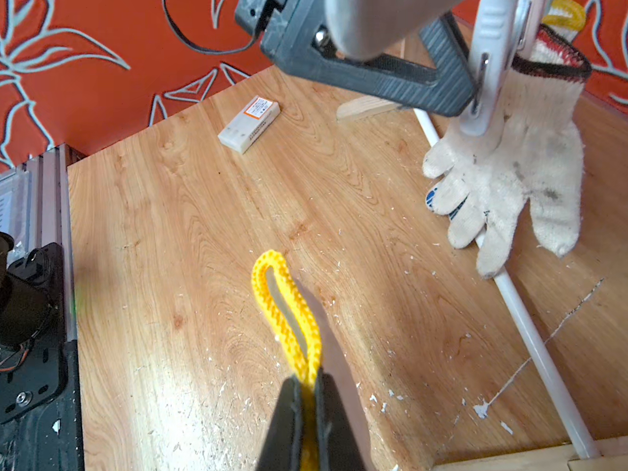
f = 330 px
> What's the depth to point x=36, y=239, in inches?
18.8 inches.
> When you look at this photo, can you tell me which of the two, point x=570, y=288 or point x=360, y=204, is positioned farther away from the camera that took it?
Point x=360, y=204.
> Is point x=397, y=379 nearer the camera than point x=289, y=461 is?
No.
> Tell me how far into the scene point x=95, y=376 sits, measured from the camera. In inches, please.
14.5 inches.
> What is the depth value of point x=0, y=218, in inches?
20.1 inches.
> Could you tell me how far apart point x=570, y=288 and point x=0, y=218 really are, in inches?
30.3 inches.
